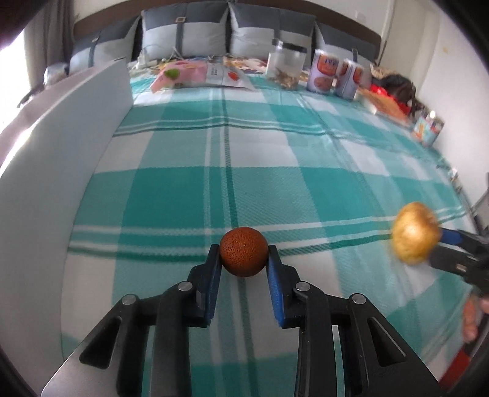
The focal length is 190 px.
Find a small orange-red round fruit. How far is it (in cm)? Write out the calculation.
Position in the image: (243, 247)
Opposite edges: (219, 251), (267, 251)
Size in pixels = 267 − 219 = 48 px
Actual size ≈ 2.9 cm
Depth = focal length × actual size ÷ size in pixels = 190 × 2.9 ÷ 48 = 11.5 cm
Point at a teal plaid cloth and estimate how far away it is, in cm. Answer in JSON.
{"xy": [306, 168], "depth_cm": 20.5}
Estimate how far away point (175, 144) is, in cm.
20.9
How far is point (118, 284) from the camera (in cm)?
11.0
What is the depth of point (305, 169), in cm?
20.4
